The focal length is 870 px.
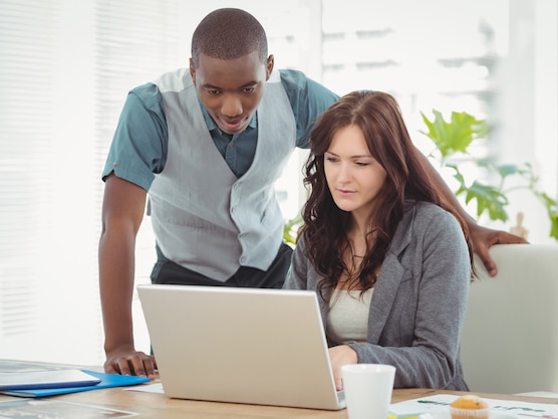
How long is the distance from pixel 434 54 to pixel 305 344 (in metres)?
3.02

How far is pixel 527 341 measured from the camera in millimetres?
1960

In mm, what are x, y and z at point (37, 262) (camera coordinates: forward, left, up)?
(3863, 1069, -236)

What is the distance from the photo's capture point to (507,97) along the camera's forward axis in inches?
155

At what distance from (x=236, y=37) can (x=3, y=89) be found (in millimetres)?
2081

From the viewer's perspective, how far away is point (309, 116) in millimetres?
2446

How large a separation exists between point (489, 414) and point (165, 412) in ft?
1.65

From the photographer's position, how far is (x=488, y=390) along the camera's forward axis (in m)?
2.01

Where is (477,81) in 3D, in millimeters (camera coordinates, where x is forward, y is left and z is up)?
(4015, -919, 591)

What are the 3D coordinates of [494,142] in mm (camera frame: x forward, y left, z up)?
(3967, -987, 308)

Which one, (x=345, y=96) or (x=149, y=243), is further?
(x=149, y=243)

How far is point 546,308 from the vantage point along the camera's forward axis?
1.94 metres

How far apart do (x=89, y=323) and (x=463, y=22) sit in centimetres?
221

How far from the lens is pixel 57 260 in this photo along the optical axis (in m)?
3.92

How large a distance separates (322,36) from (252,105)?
7.81 ft

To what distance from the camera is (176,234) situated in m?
2.48

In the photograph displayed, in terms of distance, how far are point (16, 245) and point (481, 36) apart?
229 centimetres

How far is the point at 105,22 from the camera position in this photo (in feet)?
13.3

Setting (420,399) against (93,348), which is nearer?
(420,399)

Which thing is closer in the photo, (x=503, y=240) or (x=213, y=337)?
(x=213, y=337)

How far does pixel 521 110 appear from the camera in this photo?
12.8ft

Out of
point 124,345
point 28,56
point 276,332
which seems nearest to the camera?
point 276,332

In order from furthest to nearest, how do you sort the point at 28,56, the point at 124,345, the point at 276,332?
the point at 28,56, the point at 124,345, the point at 276,332
